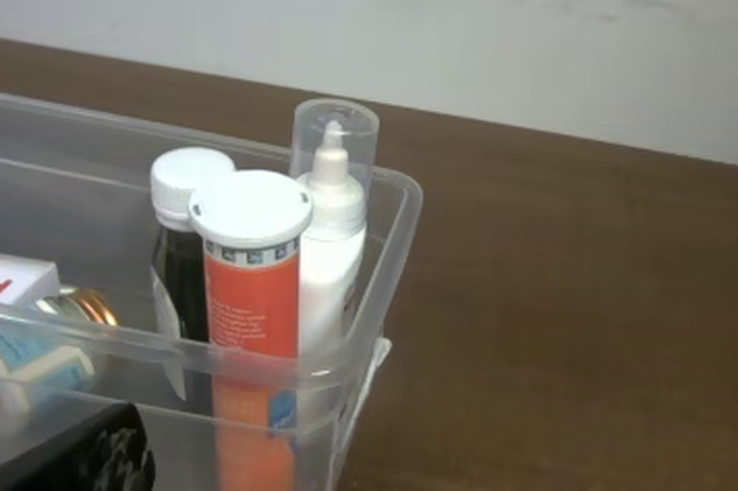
> How distant is the container @ [42, 195] from the gripper fingertips in centimeters? Answer in a sentence.
It measures 31.4 centimetres.
